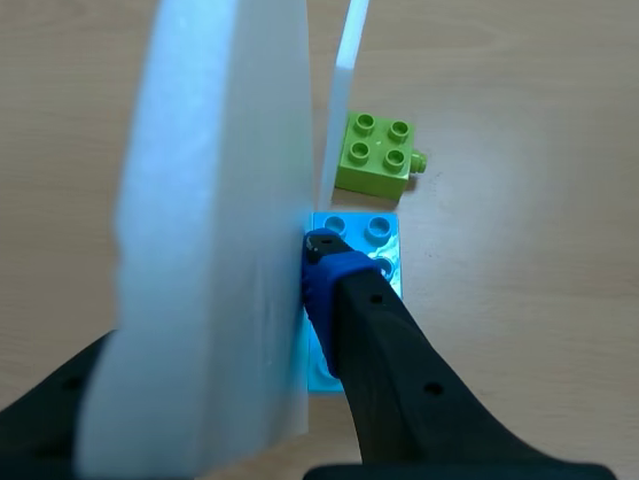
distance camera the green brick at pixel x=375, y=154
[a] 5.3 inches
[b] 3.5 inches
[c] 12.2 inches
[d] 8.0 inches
d
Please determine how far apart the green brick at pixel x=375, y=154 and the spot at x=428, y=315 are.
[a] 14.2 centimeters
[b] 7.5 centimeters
b
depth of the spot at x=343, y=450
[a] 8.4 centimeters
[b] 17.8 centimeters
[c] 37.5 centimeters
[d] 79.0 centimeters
b
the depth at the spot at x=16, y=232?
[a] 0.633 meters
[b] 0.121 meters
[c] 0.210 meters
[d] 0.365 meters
c
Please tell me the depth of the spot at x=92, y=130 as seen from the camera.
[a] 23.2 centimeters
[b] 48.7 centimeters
a
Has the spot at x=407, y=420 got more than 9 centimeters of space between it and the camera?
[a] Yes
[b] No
b
